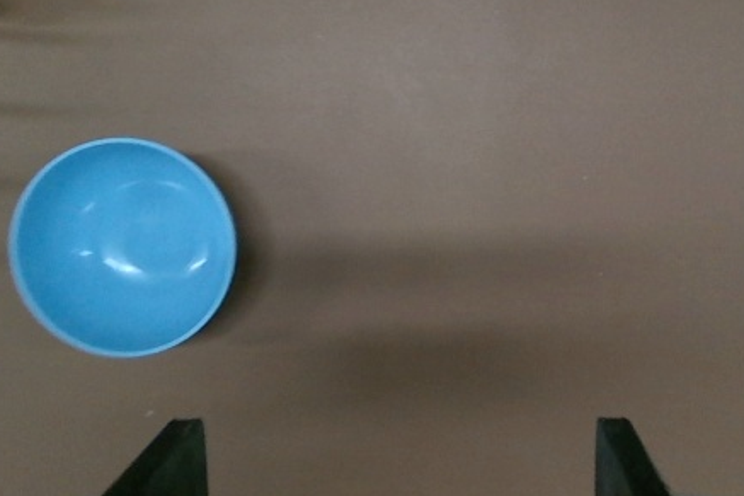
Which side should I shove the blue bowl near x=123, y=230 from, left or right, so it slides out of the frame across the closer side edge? right
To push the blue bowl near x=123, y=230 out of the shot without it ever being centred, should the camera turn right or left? right
